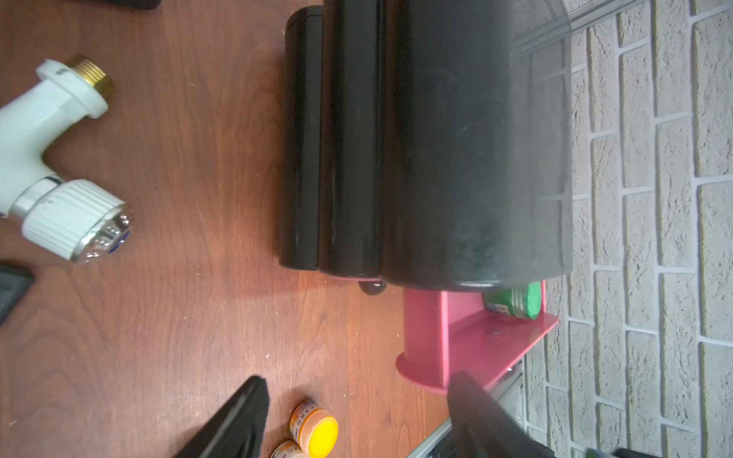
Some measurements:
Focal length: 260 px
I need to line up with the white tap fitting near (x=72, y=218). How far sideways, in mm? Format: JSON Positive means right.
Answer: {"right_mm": -141}
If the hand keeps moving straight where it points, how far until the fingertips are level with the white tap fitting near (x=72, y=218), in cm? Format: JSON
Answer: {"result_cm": 5.3}
